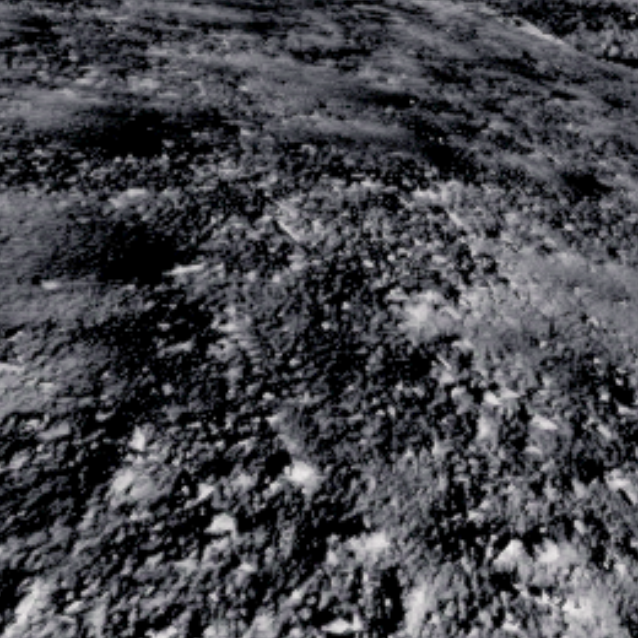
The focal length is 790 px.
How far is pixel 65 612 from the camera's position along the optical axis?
1.19 m

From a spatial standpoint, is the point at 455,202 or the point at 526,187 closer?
the point at 455,202

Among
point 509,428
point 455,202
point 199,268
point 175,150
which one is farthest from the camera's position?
point 455,202

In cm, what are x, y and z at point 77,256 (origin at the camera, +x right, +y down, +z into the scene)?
(-63, -19, 219)

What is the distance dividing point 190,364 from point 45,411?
0.35m

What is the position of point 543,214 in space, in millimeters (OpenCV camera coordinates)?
(1254, -584, 4242)

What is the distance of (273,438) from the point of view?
5.48 ft

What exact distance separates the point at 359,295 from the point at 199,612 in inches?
52.3

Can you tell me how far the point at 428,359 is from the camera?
219cm

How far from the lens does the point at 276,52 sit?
7120 mm

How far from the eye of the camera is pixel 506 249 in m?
3.40

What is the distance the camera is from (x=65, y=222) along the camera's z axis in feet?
7.88

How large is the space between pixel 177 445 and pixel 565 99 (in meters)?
9.14

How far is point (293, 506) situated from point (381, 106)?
503 centimetres

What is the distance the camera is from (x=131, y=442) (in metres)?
1.54

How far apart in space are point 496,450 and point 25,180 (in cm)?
177

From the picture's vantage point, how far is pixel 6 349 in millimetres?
1696

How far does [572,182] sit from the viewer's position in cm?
527

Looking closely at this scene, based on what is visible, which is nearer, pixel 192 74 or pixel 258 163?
pixel 258 163

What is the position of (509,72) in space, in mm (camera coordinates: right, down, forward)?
(2705, -3498, 10509)

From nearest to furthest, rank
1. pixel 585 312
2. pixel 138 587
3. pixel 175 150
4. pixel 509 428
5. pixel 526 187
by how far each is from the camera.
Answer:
pixel 138 587 < pixel 509 428 < pixel 585 312 < pixel 175 150 < pixel 526 187

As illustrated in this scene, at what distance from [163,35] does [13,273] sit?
5004 mm

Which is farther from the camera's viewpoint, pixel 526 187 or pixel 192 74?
pixel 192 74
